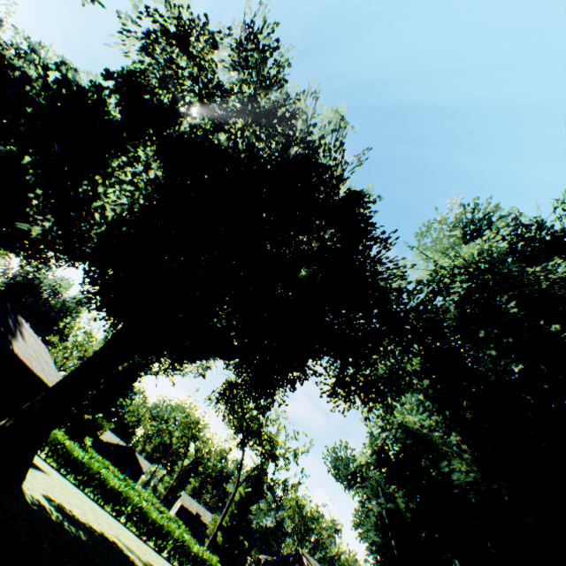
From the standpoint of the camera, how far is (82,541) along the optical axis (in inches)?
470

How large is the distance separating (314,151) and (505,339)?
14927 mm

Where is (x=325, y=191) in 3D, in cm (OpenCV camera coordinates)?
(306, -667, 2062)

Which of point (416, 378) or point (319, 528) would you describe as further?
point (319, 528)

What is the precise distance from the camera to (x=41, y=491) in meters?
14.2

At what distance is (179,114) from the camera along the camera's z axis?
51.0 ft

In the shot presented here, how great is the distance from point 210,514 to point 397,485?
231ft

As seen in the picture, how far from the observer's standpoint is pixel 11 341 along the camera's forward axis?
16.0m

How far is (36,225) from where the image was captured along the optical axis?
13.0 m

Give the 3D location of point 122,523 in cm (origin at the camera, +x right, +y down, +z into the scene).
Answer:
(-1276, 1916, 2250)

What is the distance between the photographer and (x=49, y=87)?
37.7 feet

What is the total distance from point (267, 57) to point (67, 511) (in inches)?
1095

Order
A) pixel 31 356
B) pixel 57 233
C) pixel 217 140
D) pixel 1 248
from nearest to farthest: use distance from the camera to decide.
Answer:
1. pixel 57 233
2. pixel 217 140
3. pixel 31 356
4. pixel 1 248

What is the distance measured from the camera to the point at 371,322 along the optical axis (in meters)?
20.4

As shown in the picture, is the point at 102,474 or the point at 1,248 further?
the point at 1,248

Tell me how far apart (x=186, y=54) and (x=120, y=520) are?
109 feet

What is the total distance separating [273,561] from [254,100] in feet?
156

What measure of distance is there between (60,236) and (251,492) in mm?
51698

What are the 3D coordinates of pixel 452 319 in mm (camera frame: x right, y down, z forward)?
(11885, 2576, 19859)

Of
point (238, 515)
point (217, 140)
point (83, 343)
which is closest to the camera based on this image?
point (217, 140)

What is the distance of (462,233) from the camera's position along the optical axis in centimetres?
2362

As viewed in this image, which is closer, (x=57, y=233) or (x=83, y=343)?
(x=57, y=233)

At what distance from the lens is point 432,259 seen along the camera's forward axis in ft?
65.0
